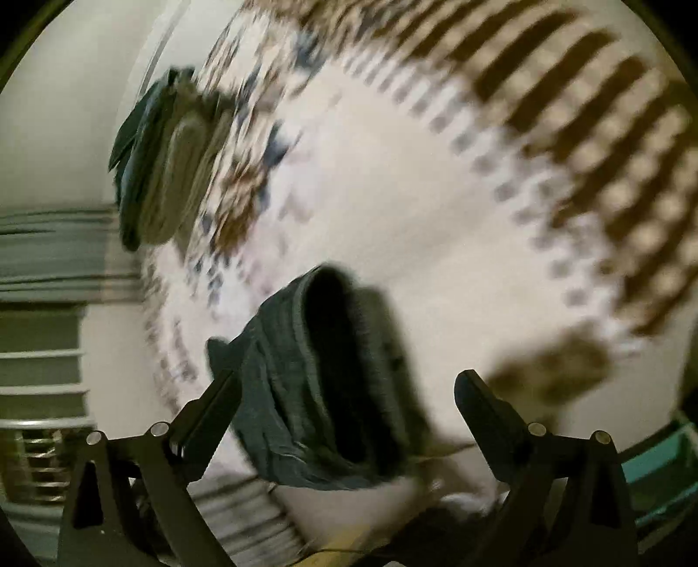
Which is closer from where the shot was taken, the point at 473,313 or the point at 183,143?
the point at 473,313

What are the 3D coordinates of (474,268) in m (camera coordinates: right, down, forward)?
(0.068, -0.015, 0.133)

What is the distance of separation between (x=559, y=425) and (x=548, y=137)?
15.5cm

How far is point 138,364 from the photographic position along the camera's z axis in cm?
131.8

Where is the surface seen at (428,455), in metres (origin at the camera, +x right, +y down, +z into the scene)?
(0.055, 0.108, 0.155)

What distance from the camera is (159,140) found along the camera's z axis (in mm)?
291

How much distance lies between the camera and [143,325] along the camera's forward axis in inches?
57.95

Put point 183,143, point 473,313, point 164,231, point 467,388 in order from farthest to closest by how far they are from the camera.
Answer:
point 164,231
point 183,143
point 473,313
point 467,388

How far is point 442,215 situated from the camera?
0.470ft

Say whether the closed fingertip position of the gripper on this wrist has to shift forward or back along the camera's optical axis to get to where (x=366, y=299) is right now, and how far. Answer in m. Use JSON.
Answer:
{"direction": "forward", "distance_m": 0.055}

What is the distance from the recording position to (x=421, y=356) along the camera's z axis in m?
0.16

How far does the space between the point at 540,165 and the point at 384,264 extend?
0.12m

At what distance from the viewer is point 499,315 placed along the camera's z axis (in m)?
0.12

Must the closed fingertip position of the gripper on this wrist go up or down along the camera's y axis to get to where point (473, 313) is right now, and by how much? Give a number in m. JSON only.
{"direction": "up", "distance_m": 0.027}

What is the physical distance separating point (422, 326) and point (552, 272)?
0.08 metres

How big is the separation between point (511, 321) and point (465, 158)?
0.311 ft

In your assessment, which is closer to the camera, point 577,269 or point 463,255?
point 577,269

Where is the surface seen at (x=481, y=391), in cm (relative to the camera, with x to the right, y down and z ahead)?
(4.8, 3.4, 8.4)

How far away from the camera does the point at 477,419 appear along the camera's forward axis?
0.265 ft

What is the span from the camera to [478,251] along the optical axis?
5.15 inches

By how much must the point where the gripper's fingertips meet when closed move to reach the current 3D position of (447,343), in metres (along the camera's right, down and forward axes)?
(0.056, -0.009, 0.017)

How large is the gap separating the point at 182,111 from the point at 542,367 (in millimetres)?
520

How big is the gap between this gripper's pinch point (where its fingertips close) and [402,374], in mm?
54

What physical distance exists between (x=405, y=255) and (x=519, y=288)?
0.07 m

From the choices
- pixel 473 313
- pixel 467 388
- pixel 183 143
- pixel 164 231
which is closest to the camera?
pixel 467 388

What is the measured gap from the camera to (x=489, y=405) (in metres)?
0.08

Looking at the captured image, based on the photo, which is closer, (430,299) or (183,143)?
(430,299)
